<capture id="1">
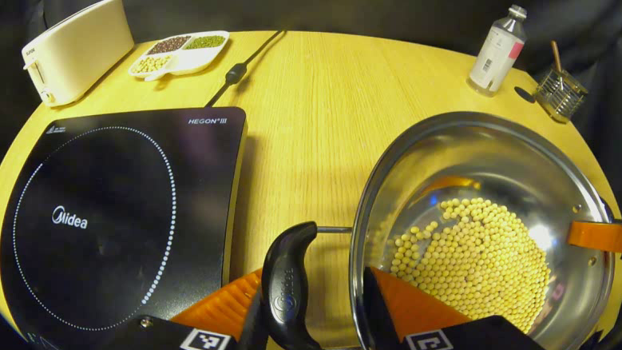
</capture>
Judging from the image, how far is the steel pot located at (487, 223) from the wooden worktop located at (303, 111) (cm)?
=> 23.1 centimeters
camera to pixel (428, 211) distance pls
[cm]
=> 20.2 centimeters
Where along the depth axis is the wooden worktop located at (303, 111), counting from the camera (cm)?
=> 27.2 centimeters
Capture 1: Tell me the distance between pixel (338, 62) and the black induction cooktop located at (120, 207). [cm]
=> 34.1 centimeters
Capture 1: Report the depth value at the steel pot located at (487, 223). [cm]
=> 19.4 centimeters
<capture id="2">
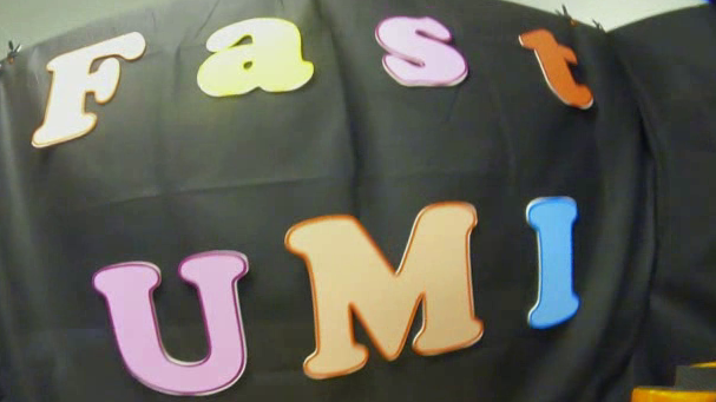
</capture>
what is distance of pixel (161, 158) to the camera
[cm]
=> 62.1 centimeters
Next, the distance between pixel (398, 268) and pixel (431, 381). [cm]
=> 26.2 centimeters
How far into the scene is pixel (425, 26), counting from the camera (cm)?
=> 75.8 centimeters
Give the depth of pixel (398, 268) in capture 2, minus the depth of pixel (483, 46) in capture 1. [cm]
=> 35.8 centimeters
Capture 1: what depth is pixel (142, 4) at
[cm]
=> 31.8 centimeters
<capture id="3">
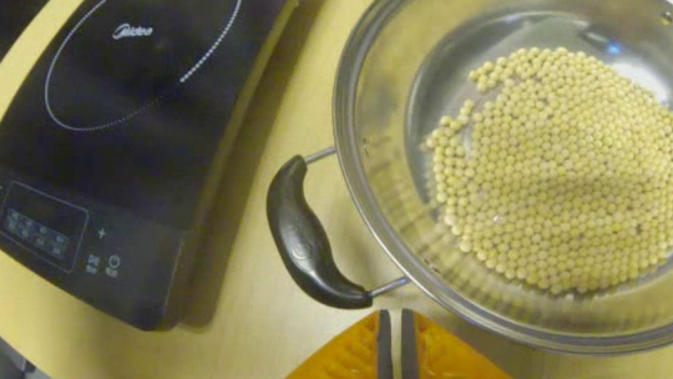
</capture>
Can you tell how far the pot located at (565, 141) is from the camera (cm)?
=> 22.9 centimeters
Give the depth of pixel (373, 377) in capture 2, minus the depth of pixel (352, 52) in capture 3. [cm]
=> 40.8 centimeters
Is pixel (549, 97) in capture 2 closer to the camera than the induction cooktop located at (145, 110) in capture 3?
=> nope
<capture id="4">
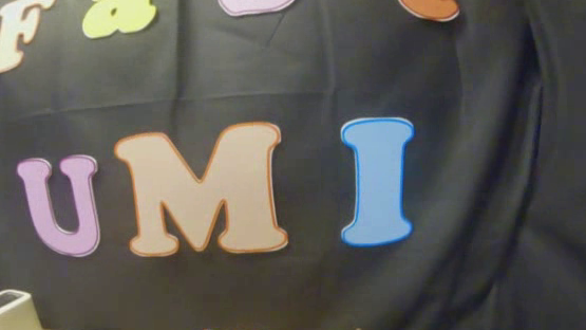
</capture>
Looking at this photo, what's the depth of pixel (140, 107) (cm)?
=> 73.1 centimeters
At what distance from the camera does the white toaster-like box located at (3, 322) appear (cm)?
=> 54.2 centimeters
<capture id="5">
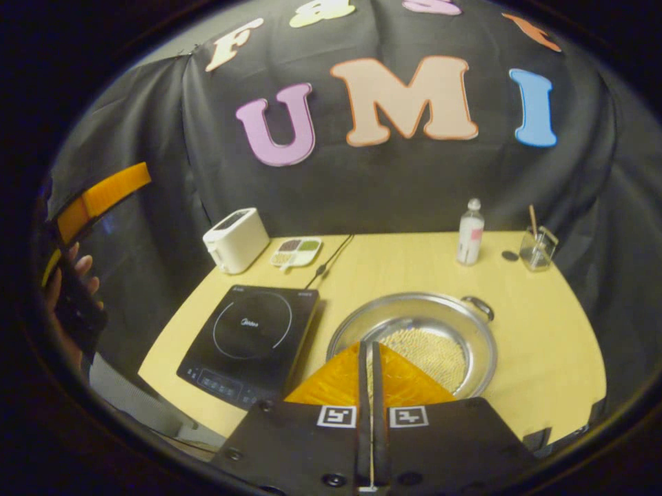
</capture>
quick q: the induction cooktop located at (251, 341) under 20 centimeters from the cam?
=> nope
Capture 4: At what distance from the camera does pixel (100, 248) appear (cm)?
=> 73.7 centimeters
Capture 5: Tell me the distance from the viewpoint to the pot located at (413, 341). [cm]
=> 37.1 centimeters
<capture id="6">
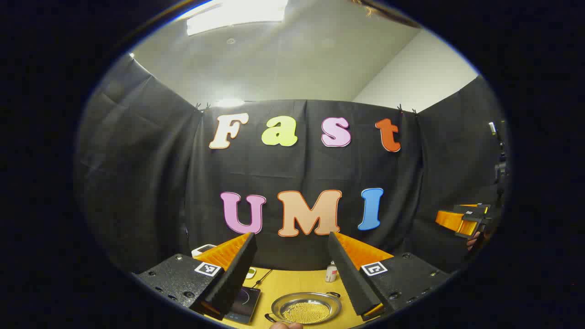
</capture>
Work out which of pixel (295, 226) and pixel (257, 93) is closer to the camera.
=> pixel (295, 226)
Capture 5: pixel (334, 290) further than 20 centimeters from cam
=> yep
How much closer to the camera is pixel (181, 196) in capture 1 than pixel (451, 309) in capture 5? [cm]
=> 20.2 centimeters
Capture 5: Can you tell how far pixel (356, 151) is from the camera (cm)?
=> 58.8 centimeters
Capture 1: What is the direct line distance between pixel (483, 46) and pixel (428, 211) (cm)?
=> 32.4 centimeters
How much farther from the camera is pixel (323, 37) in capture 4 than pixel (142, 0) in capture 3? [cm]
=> 45.3 centimeters
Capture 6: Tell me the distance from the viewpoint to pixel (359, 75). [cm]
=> 137.3 centimeters
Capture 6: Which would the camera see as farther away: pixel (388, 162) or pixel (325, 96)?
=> pixel (325, 96)
